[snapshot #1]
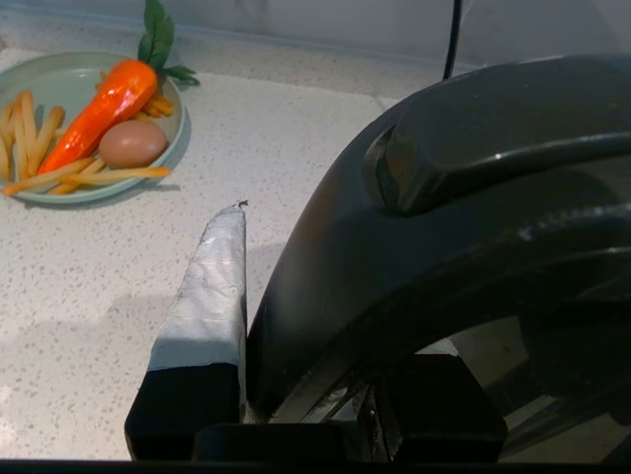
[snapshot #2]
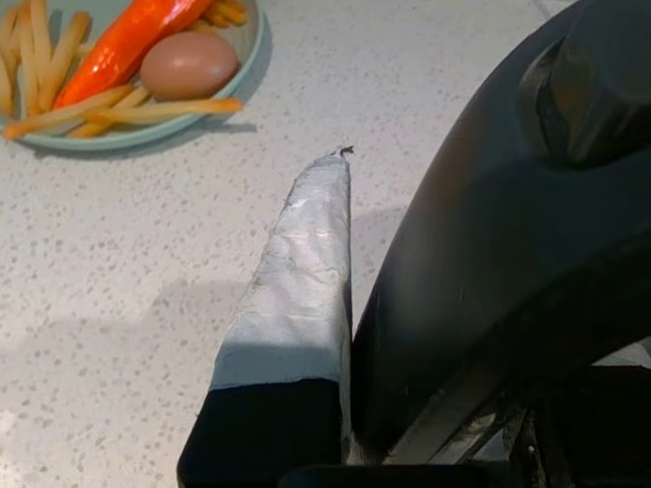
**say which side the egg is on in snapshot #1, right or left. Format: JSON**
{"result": "left"}

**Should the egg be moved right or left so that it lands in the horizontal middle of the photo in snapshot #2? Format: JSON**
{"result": "right"}

